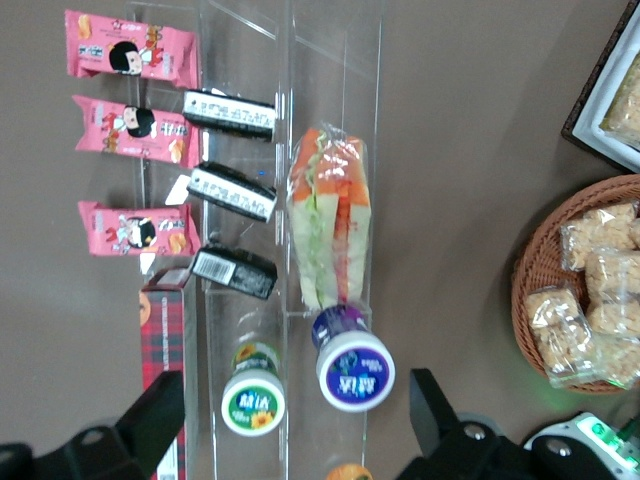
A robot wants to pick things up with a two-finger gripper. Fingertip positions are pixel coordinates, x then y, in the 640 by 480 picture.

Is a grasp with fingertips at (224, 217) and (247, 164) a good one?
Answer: Yes

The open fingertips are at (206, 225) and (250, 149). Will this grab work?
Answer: Yes

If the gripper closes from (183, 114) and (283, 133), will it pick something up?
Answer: No

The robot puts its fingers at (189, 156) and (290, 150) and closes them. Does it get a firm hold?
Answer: No

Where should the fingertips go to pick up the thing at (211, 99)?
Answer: [[231, 147], [238, 89]]

